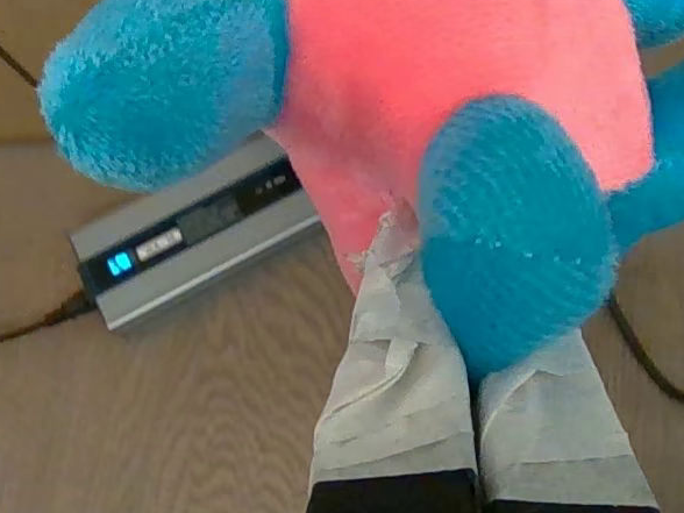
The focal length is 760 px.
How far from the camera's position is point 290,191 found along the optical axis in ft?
2.186

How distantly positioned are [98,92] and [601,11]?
8.6 cm

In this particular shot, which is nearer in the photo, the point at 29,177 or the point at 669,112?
the point at 669,112

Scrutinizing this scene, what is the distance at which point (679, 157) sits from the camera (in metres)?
0.134

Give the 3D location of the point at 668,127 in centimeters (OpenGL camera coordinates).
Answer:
(6.0, 2.4, -13.7)

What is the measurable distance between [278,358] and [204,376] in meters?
0.069

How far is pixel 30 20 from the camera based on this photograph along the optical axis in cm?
55.2

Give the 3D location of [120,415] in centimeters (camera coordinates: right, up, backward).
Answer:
(-19.8, -14.3, -68.9)

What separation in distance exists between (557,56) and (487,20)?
0.013m

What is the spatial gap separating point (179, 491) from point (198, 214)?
9.51 inches

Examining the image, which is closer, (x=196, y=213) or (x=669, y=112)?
(x=669, y=112)

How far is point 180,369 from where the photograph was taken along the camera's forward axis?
693 millimetres

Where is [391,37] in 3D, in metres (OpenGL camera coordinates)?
(0.008, 0.036, -0.126)

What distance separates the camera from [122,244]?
2.206 feet

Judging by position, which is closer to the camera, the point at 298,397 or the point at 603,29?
the point at 603,29

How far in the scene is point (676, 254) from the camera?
26.22 inches

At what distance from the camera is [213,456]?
26.38 inches

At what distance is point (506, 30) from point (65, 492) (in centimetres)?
66.4

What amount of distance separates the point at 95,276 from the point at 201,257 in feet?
0.303

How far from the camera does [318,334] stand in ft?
2.253

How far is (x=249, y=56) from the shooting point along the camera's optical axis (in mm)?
128
